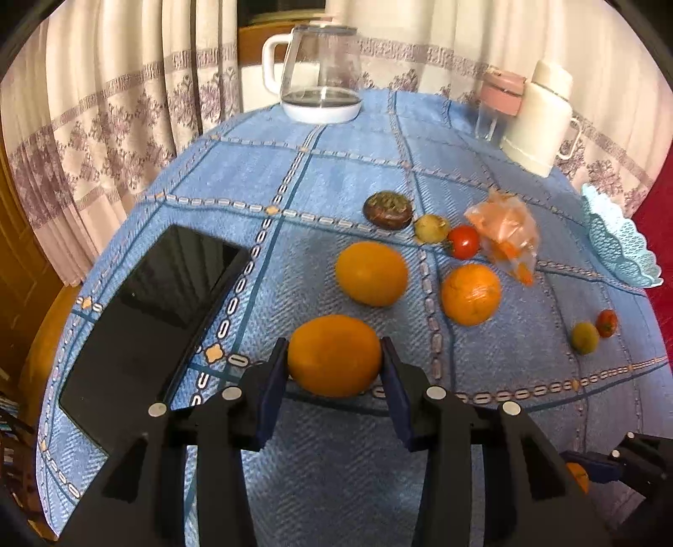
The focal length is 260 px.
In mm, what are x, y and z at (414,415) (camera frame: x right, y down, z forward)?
(25, 43, 70)

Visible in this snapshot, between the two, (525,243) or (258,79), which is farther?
(258,79)

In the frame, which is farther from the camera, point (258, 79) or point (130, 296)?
point (258, 79)

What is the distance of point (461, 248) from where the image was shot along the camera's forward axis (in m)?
0.18

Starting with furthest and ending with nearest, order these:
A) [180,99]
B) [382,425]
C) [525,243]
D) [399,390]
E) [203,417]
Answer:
[180,99]
[525,243]
[382,425]
[399,390]
[203,417]

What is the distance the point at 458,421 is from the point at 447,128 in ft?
1.77

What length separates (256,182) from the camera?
235 mm

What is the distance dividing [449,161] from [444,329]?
0.873 ft

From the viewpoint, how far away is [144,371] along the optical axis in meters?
0.11

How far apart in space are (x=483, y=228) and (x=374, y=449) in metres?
0.16

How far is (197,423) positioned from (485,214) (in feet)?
0.68

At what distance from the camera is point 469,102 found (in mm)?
491

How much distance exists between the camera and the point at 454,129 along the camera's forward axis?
1.434 feet

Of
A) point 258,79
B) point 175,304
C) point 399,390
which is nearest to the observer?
point 399,390

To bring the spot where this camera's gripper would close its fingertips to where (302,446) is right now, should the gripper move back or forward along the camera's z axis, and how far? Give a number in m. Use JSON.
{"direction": "back", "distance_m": 0.028}

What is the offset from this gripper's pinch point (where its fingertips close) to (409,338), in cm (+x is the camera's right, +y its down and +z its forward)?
(4.4, 0.1, 1.2)

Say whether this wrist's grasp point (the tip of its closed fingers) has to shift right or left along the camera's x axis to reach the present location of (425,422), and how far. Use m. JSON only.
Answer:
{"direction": "right", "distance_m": 0.028}

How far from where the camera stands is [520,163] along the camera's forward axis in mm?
378

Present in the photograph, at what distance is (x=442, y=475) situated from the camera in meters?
0.04

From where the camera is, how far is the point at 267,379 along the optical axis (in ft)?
0.28

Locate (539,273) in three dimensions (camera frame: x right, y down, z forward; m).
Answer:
(0.195, -0.003, 0.189)

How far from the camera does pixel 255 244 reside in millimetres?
186

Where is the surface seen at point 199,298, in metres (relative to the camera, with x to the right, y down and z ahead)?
(-0.081, 0.013, 0.140)

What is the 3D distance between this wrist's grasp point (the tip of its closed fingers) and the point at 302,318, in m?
0.03

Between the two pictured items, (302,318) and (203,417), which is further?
(302,318)
